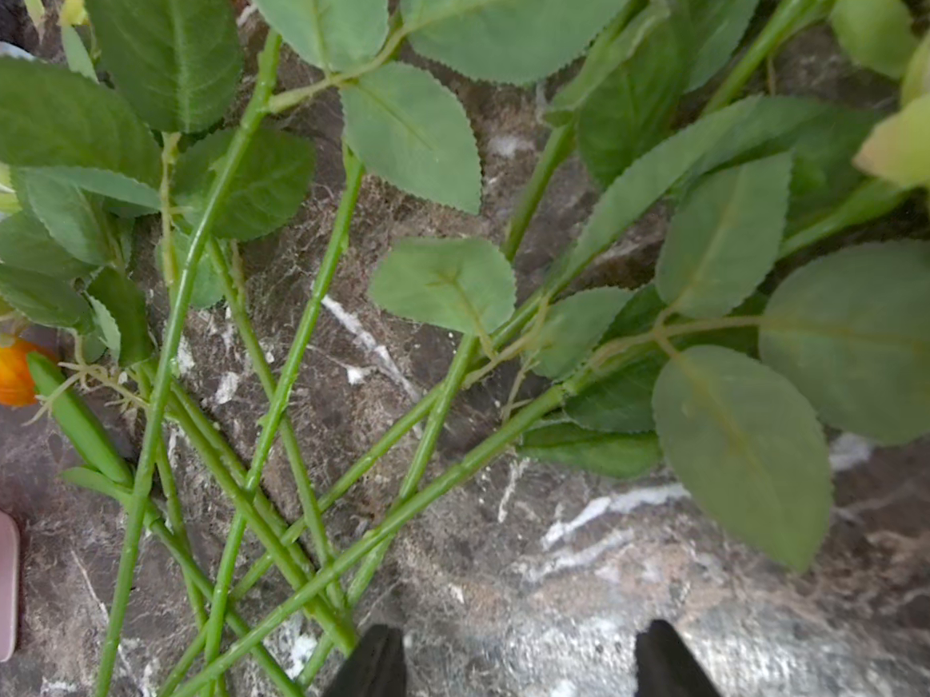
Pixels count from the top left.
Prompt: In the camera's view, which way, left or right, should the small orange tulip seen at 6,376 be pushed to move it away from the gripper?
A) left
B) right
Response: A) left

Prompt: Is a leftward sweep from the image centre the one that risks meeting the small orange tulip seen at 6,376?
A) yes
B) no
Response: A) yes

